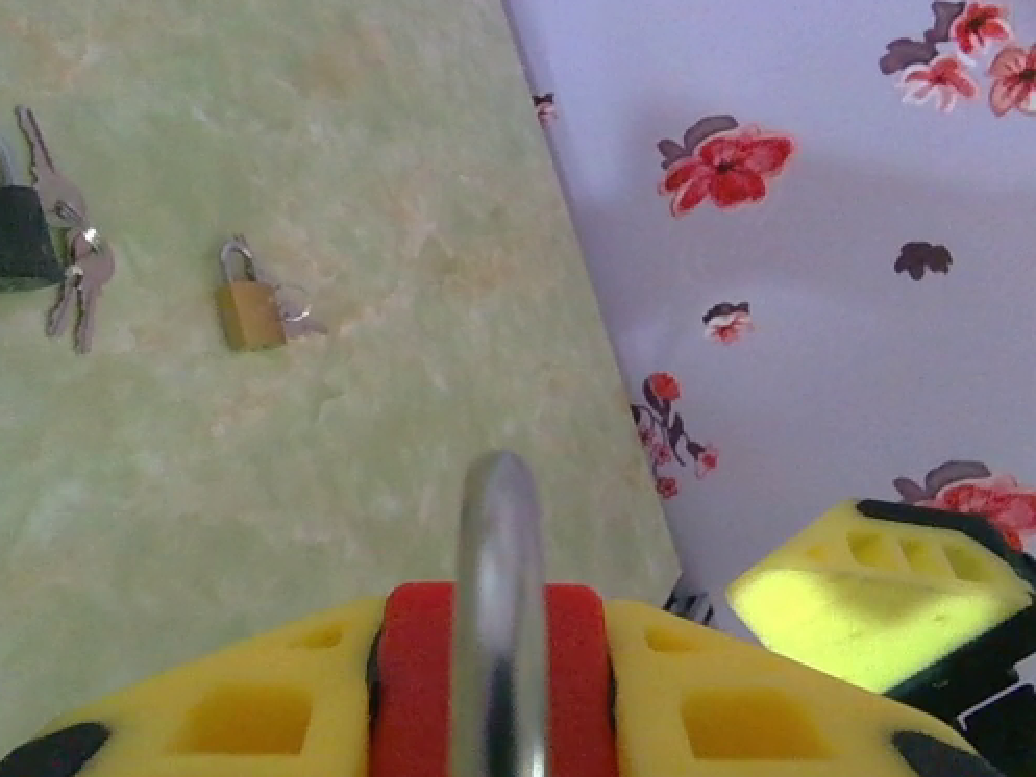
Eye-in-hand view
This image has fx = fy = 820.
Q1. If the brass padlock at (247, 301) were shoved to the right across the picture, would it head toward the edge or the middle?
A1. the middle

Q2. Would the NumPy slice img[:, :img.shape[1] // 2] include the brass padlock?
A2. yes

